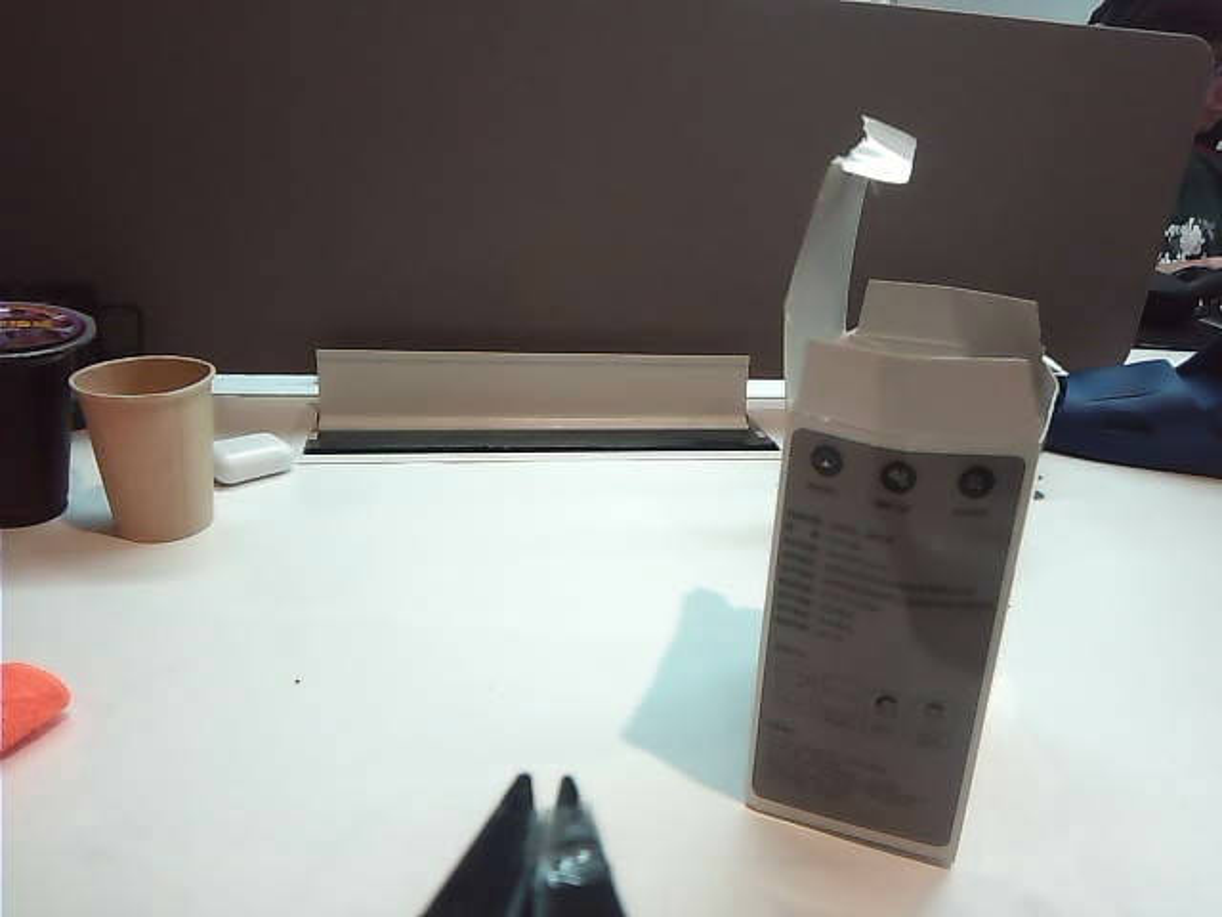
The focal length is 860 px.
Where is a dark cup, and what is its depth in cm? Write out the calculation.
Position in the image: (41, 335)
Edge pixels: (47, 306), (47, 520)
Size in pixels = 520 - 306 = 214 px
Real size: about 12.7 cm
Distance = focal length * real size / size in pixels = 860 * 12.7 / 214 = 51.0 cm
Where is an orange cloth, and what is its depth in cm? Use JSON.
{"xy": [35, 696], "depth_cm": 35.6}
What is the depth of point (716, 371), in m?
0.779
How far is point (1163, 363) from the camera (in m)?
0.764
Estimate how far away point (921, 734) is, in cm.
30.5
